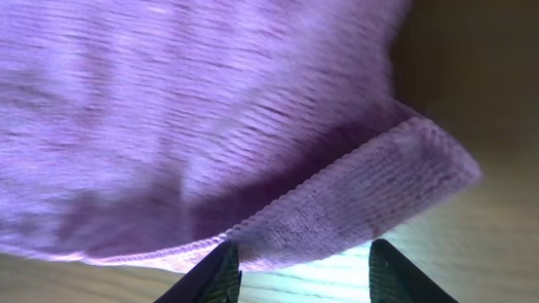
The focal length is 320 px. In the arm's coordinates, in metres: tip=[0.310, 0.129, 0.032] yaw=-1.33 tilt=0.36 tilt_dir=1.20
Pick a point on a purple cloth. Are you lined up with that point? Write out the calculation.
Purple cloth: pixel (202, 126)
Spot straight below the gripper: (325, 216)
Gap right in the image ≈ -0.062 m
Gap up in the image ≈ 0.033 m
Image right, in the arm's axes = (cos(yaw), sin(yaw)) = (cos(-1.33), sin(-1.33)) = (0.238, -0.971)
Image up, in the arm's axes = (-sin(yaw), cos(yaw)) = (0.971, 0.238)
Move = gap right · image right + gap up · image up = -0.062 · (0.238, -0.971) + 0.033 · (0.971, 0.238) = (0.017, 0.068) m
Target = tip + move = (0.310, 0.129) + (0.017, 0.068) = (0.327, 0.197) m
Length of the move = √(0.017² + 0.068²) = 0.070 m
Lined up (within 0.02 m)? 0.070 ≥ 0.02, so no
